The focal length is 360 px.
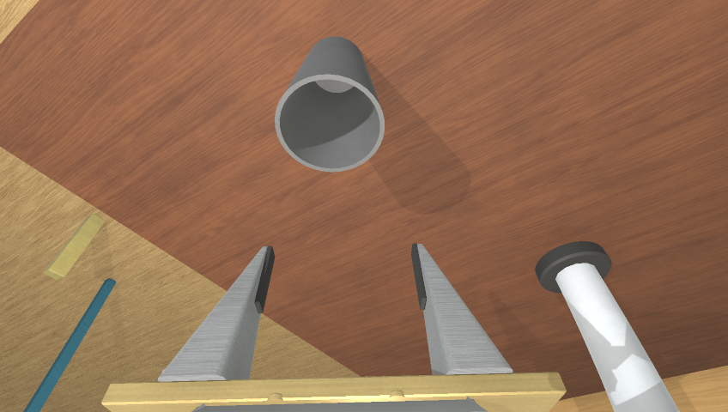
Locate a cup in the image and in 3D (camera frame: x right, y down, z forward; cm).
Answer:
(330, 109), at (-2.7, -8.0, 29.5)

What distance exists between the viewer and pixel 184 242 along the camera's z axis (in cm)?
44.4

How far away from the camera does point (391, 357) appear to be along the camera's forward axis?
670 millimetres

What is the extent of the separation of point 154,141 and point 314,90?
0.566 ft

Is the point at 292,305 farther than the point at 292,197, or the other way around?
the point at 292,305

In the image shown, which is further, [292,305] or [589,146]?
[292,305]

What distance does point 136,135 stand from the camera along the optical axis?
1.118 feet

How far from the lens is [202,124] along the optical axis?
0.335 metres

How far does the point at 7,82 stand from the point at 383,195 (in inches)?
13.85

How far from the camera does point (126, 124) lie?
33.3 cm

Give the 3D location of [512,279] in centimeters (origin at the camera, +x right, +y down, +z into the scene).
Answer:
(21.3, 10.5, 51.1)

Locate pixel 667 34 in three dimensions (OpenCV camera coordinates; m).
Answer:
(0.246, -0.139, 0.289)

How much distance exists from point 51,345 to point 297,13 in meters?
2.765

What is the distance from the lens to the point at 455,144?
0.356 metres

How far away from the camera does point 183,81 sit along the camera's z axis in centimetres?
30.7

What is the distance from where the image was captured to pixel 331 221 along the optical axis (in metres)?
0.424

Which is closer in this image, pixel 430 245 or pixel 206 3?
pixel 206 3

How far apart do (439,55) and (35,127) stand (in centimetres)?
37.5
